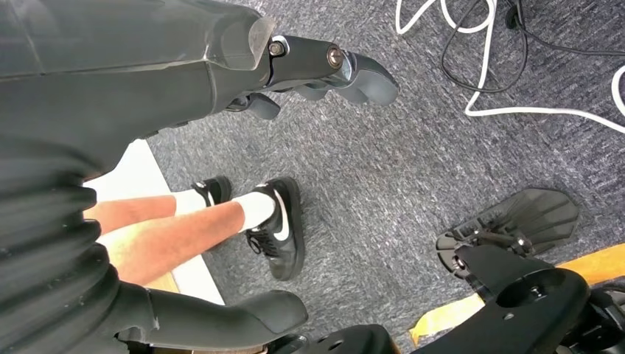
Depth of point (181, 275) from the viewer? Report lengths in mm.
~1173 millimetres.

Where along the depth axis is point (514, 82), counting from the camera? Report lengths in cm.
~50.2 centimetres.

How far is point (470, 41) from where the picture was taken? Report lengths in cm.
~54.1 centimetres.

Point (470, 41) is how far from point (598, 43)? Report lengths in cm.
~16.9 centimetres.

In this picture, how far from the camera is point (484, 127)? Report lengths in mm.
~552 millimetres.

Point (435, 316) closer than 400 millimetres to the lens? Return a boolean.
False

